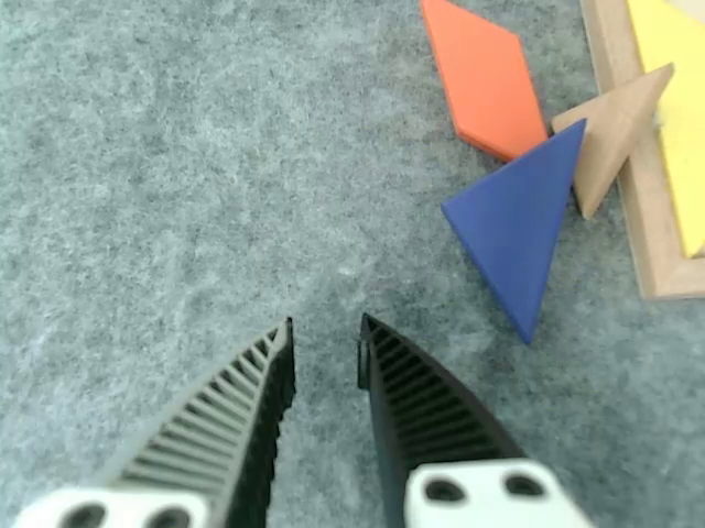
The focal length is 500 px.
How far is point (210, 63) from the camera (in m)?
0.173
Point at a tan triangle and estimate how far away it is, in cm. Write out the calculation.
Position in the image: (618, 114)
Endpoints: (575, 108), (633, 143)
Size in pixels = sqrt((633 - 575)^2 + (143 - 108)^2) = 68 px
Actual size ≈ 2.0 cm
Depth = focal length * actual size / size in pixels = 500 * 2.0 / 68 = 14.7 cm
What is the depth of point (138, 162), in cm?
16.6
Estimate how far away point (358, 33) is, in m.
0.174
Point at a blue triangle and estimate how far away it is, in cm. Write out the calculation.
Position in the image: (505, 219)
Endpoints: (444, 203), (558, 232)
Size in pixels = sqrt((558 - 444)^2 + (232 - 203)^2) = 118 px
Actual size ≈ 3.3 cm
Depth = focal length * actual size / size in pixels = 500 * 3.3 / 118 = 14.0 cm
